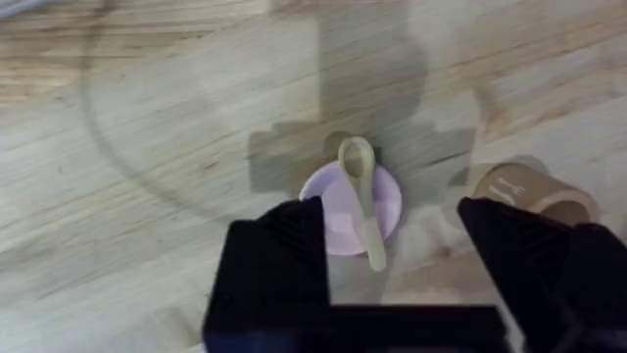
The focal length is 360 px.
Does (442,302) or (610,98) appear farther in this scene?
(442,302)

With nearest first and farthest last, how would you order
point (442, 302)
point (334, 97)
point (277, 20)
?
point (277, 20) → point (334, 97) → point (442, 302)

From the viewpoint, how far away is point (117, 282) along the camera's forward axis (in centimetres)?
28.5

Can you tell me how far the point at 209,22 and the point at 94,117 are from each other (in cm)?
10.0

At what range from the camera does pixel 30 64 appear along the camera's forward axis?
22.4 cm

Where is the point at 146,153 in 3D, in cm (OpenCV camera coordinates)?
(-11.5, -1.9, 25.1)

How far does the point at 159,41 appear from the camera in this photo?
0.227 m

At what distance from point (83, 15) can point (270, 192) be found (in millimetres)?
163

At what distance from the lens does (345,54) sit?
0.240m

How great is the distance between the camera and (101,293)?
286 millimetres

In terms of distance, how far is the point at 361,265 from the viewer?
11.84 inches

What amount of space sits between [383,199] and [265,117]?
10.7 centimetres

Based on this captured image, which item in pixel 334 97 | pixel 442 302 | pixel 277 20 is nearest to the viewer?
pixel 277 20

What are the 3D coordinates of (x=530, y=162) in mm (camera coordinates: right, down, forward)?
(174, -14, 282)

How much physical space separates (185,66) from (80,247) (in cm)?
16.1

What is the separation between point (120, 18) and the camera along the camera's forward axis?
0.721ft

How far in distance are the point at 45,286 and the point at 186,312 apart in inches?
4.30

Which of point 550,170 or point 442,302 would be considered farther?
point 442,302

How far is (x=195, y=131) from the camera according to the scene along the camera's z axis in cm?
24.9

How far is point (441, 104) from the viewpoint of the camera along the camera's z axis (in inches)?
10.19

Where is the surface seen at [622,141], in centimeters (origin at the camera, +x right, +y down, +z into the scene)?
(24.8, -3.0, 28.3)

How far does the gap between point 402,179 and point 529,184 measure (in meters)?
0.086
